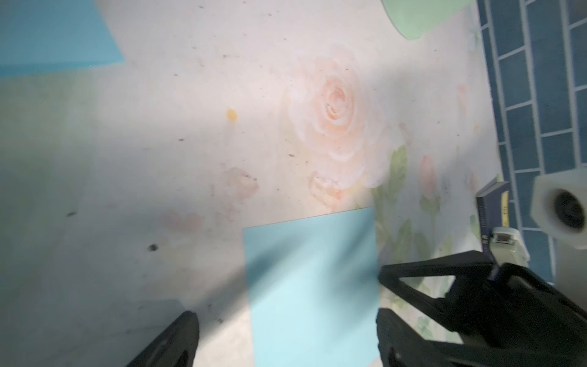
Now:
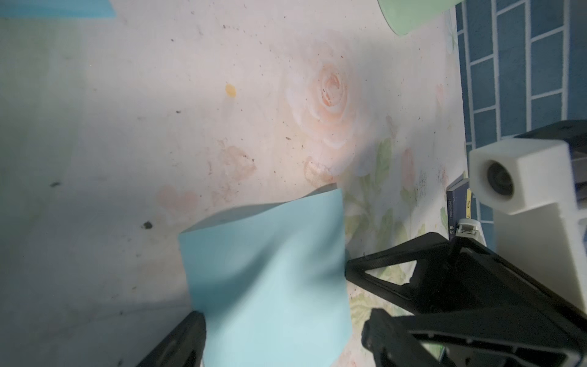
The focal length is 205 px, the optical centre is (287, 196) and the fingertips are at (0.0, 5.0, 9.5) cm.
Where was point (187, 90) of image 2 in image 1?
[188, 118]
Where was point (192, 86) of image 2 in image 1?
[193, 114]
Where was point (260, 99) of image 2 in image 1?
[261, 120]
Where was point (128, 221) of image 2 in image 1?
[135, 244]
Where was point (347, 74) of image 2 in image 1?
[354, 86]
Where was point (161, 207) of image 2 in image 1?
[166, 230]
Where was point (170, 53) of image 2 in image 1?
[172, 86]
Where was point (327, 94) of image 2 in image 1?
[332, 108]
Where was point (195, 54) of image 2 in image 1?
[197, 85]
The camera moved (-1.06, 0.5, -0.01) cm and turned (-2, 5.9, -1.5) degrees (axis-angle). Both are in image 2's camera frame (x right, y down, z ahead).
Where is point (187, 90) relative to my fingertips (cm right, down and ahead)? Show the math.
In image 1: (188, 118)
Lens distortion: small
Corrected for the turn = (188, 118) rotated by (2, -5.9, 1.5) degrees = (161, 102)
Disparity in x = 161 - 187 = -26 px
Pixels from centre = 161 - 287 = -126 px
Depth = (focal length · move right - pixels from centre · move ahead) / disparity = (205 · (-1.06) - (-126) · (-0.01)) / (-26) = (-217.3 - 1.26) / (-26) = -218.56 / (-26) = 8.4 cm
Right of the camera ≈ -4.1 cm
Down from the camera ≈ -4.1 cm
From the fingertips = (right, down, depth) - fingertips = (-4.1, -4.1, 8.4) - (0.0, 5.0, 9.5) = (-4.1, -9.1, -1.1) cm
Between the fingers? no
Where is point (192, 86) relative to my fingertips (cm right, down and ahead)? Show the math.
In image 1: (193, 114)
Lens distortion: small
Corrected for the turn = (193, 114) rotated by (2, -5.9, 1.5) degrees = (167, 98)
Disparity in x = 167 - 192 = -25 px
Pixels from centre = 167 - 287 = -120 px
Depth = (focal length · move right - pixels from centre · move ahead) / disparity = (205 · (-1.06) - (-120) · (-0.01)) / (-25) = (-217.3 - 1.2) / (-25) = -218.5 / (-25) = 8.7 cm
Right of the camera ≈ -4.0 cm
Down from the camera ≈ -4.4 cm
From the fingertips = (right, down, depth) - fingertips = (-4.0, -4.4, 8.7) - (0.0, 5.0, 9.5) = (-4.0, -9.4, -0.8) cm
Between the fingers? no
